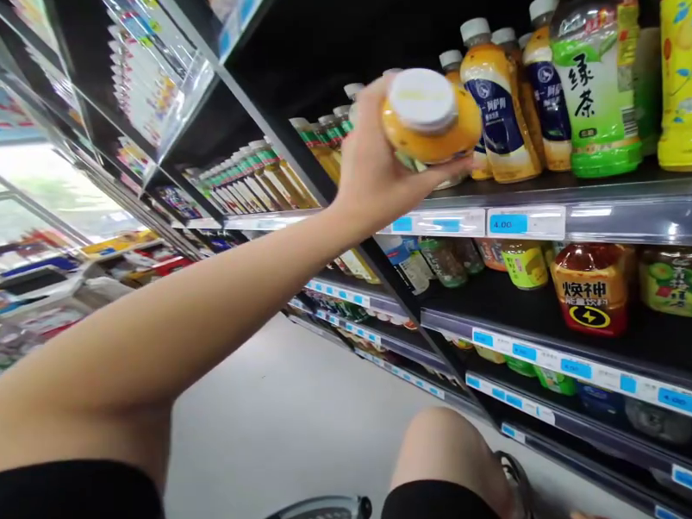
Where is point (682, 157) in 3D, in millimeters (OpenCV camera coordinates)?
(246, -104, 119)

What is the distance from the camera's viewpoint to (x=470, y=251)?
56.2 cm

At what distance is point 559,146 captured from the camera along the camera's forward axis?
0.238 m

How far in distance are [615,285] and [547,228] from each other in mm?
173

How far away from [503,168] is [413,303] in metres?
0.415

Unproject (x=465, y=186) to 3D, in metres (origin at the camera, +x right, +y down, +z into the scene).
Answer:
(0.177, -0.157, 0.407)

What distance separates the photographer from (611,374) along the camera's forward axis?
262 millimetres

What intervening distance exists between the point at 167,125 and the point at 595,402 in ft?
3.863

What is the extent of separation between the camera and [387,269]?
1.794 feet

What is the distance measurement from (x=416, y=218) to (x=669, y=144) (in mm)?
273

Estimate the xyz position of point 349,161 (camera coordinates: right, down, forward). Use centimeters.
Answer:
(0.1, -9.1, 20.5)

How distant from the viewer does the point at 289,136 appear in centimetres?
44.0

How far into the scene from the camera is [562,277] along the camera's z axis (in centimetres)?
28.0

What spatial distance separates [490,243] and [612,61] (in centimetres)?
43.2

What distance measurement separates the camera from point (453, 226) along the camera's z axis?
28.2 centimetres

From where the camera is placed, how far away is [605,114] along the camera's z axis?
0.149 m

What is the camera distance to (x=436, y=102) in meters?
0.114
